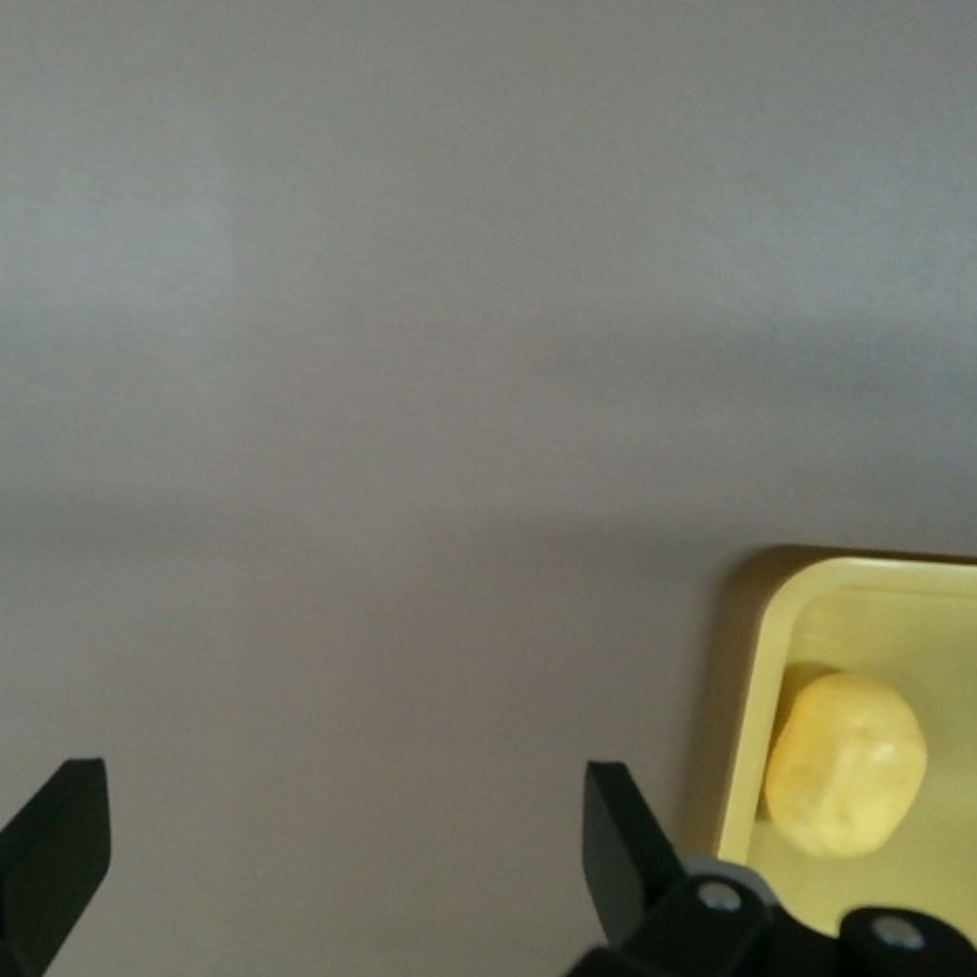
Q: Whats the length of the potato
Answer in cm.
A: Maybe 8.9cm.
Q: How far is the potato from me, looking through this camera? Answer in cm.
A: 36.6cm from the camera.
